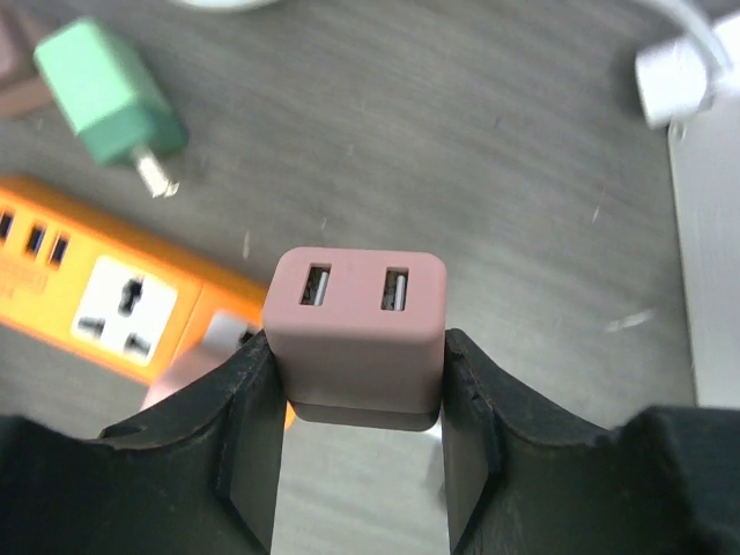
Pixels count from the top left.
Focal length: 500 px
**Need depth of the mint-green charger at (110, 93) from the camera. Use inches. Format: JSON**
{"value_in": 6.8}

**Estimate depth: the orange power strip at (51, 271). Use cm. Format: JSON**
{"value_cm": 19.2}

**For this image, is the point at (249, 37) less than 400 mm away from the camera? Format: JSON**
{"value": true}

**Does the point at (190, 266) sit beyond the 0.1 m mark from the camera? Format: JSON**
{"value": true}

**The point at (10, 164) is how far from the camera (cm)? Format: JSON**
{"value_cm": 21.4}

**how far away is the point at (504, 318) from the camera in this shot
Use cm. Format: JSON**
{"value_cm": 23.9}

